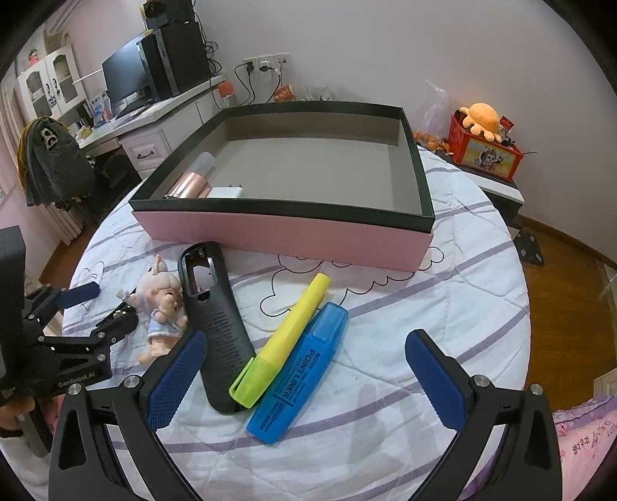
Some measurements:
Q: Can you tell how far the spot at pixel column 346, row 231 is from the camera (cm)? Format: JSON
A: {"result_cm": 16.2}
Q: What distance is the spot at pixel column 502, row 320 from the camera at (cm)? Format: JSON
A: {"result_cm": 14.1}
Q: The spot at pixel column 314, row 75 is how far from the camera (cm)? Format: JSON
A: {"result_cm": 84.0}
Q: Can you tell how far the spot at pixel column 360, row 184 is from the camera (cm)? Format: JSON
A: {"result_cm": 24.5}
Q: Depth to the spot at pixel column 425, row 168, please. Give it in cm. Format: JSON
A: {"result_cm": 25.6}
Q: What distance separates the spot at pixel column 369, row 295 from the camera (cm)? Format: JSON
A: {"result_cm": 17.2}
